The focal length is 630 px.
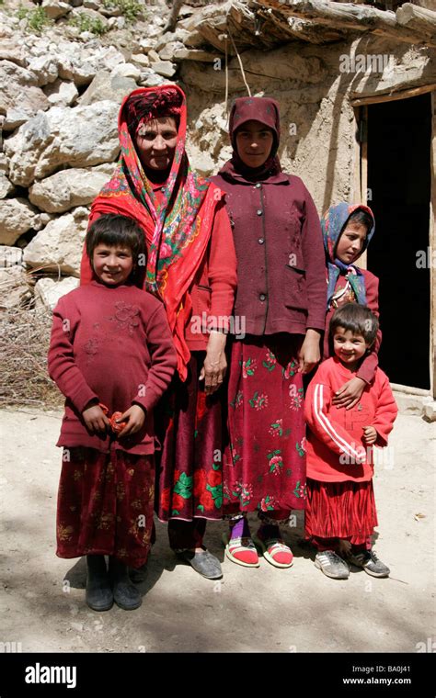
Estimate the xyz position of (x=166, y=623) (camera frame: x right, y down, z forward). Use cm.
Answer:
(-18, 97, 224)

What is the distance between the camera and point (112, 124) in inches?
223

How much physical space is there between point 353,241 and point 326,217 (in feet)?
0.58

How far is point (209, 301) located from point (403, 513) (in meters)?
1.79

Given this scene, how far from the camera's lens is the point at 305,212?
2.66 metres

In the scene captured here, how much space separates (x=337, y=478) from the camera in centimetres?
264

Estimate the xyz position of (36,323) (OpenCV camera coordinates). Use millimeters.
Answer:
(-1521, -212, 5309)

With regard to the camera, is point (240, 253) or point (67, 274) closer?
point (240, 253)

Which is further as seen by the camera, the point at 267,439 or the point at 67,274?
the point at 67,274

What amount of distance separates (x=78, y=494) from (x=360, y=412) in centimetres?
120

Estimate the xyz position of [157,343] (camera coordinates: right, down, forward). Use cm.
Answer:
(-22, -2, 230)

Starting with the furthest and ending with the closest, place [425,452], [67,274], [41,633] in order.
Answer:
1. [67,274]
2. [425,452]
3. [41,633]

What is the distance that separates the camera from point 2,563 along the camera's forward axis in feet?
8.59

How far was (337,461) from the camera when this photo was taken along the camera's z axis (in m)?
2.65

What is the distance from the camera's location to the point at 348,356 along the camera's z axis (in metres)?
2.68

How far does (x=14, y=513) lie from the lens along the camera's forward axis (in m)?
3.11

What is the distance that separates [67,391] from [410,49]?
12.1ft

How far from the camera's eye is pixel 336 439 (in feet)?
8.54

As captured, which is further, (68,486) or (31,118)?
(31,118)

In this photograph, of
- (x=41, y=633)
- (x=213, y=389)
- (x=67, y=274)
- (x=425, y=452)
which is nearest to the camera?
(x=41, y=633)

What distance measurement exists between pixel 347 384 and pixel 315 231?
2.14 feet

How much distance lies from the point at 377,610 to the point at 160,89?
217cm

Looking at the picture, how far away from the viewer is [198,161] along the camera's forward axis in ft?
18.2
